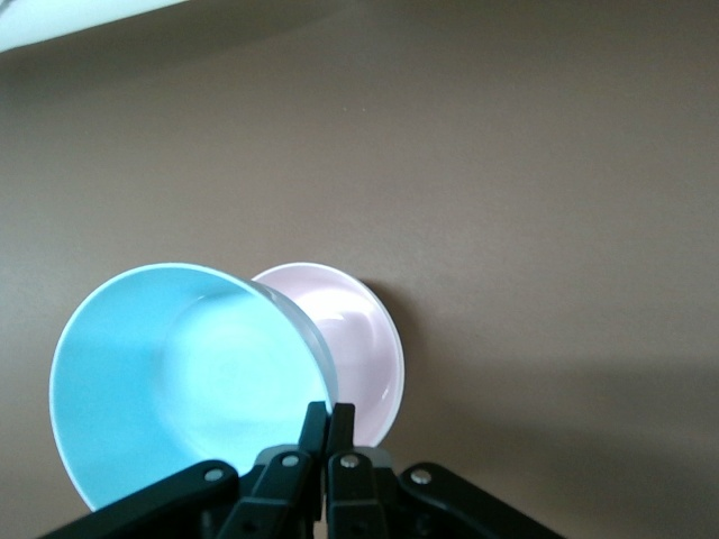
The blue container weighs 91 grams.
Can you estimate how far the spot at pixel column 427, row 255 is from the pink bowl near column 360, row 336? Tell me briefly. roughly 2.6 inches
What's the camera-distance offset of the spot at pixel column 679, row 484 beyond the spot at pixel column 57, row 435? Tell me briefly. 2.7 inches.
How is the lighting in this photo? Dim and uneven, with soft shadows
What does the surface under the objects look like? A plain, smooth grey-brown surface
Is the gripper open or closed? Closed, or nearly so
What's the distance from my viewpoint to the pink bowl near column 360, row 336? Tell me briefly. Depth: 11.0 inches.
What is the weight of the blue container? The blue container weighs 91 grams.
